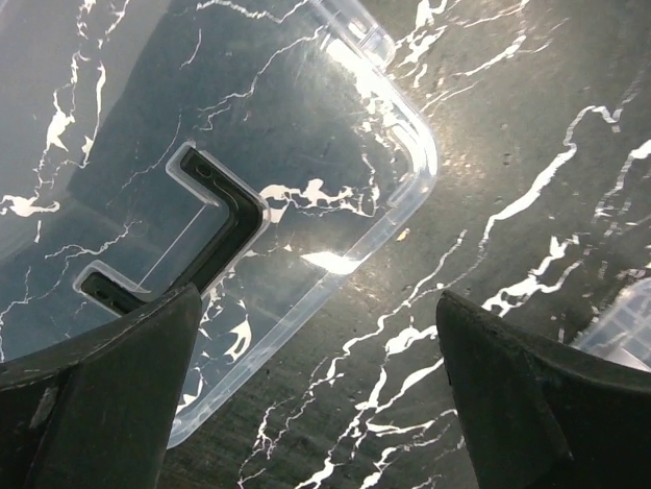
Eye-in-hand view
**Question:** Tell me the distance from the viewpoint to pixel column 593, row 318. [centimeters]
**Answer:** 23.6

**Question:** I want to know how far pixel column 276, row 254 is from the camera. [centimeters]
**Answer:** 19.8

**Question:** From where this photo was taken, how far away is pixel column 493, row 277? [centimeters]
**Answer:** 21.7

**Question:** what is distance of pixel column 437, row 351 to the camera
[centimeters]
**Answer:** 23.2

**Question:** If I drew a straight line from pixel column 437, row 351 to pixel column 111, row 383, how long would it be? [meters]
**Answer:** 0.185

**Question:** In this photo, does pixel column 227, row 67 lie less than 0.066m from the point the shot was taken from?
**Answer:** No.

